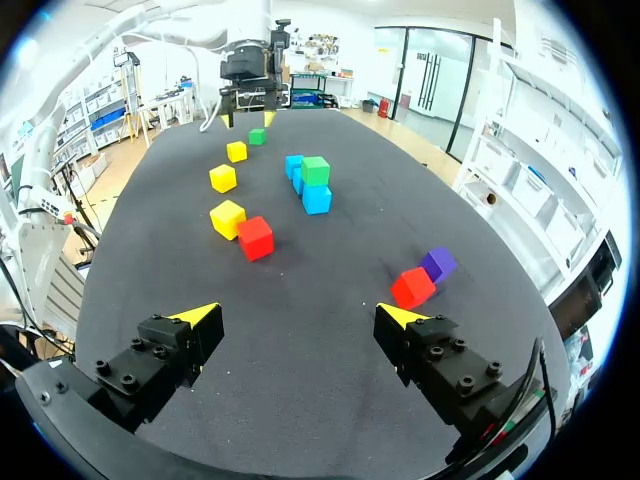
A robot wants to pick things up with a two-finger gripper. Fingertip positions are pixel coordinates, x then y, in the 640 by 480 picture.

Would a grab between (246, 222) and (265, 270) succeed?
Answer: No

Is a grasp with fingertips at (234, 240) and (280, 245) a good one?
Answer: Yes

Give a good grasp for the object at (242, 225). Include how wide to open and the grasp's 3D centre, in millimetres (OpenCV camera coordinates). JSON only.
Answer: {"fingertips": [[233, 253], [277, 234]], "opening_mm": 53, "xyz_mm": [-56, 11, 224]}

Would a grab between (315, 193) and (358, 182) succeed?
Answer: No

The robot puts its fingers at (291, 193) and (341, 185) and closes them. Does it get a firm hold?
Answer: Yes

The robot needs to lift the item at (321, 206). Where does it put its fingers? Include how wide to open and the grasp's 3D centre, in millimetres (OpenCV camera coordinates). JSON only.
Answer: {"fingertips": [[295, 187], [333, 183]], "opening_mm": 52, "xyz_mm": [10, -62, 271]}

